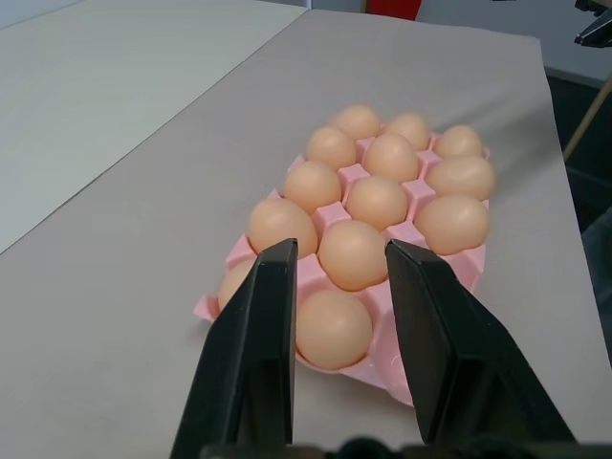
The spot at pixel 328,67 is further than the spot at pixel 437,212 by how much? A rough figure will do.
26 cm
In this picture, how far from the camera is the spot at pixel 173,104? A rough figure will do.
40 cm
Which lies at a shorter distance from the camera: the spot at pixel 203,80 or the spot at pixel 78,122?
the spot at pixel 78,122
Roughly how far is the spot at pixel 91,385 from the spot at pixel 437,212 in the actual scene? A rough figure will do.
21 cm
